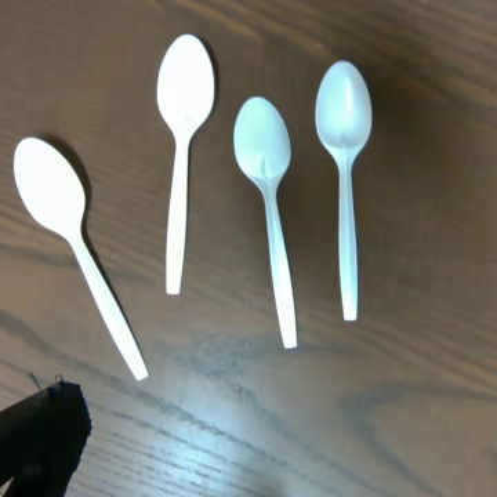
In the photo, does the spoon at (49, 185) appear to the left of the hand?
Yes
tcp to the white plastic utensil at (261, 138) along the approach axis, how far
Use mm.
228 millimetres
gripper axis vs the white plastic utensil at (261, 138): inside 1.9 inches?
Yes
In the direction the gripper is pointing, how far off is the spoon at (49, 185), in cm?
20.3 centimetres
